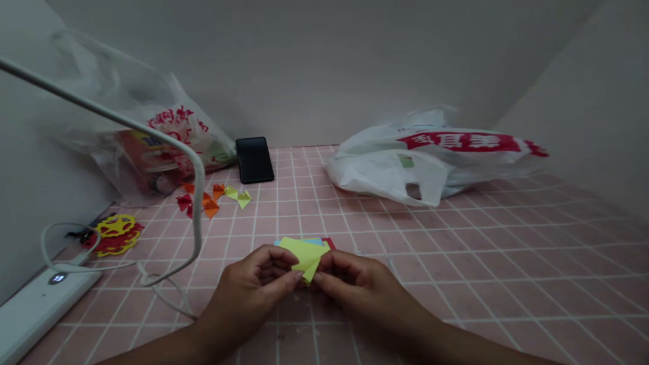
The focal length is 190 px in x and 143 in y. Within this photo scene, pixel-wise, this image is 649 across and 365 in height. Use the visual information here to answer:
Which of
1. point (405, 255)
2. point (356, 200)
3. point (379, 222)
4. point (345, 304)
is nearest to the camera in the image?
point (345, 304)

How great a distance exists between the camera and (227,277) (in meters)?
0.16

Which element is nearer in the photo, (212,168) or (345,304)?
(345,304)

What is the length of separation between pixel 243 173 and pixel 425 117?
1.538 feet

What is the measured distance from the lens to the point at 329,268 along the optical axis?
22.3cm

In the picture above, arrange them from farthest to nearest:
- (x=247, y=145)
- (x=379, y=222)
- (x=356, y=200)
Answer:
(x=247, y=145) > (x=356, y=200) > (x=379, y=222)

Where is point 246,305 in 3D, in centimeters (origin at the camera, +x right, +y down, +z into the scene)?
(-6.7, 14.4, 14.7)

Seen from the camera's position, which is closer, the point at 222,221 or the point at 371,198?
the point at 222,221

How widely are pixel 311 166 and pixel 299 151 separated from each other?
0.10 meters

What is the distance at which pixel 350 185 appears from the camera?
30.7cm

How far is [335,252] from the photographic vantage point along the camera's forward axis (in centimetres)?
21.8

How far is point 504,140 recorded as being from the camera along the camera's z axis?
352mm

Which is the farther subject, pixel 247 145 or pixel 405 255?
pixel 247 145

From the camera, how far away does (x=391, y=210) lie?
1.245 feet

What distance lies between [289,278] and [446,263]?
22.8 centimetres

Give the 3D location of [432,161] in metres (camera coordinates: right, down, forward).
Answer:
(0.161, -0.041, 0.344)

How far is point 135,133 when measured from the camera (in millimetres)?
262

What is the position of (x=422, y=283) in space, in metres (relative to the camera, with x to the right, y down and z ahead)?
(0.123, 0.172, 0.268)

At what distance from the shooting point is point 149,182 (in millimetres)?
308

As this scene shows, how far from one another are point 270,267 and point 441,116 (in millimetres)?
585

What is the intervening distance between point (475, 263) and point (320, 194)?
25.9 centimetres

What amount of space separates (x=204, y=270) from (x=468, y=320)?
328 mm

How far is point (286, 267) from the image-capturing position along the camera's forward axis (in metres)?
0.21
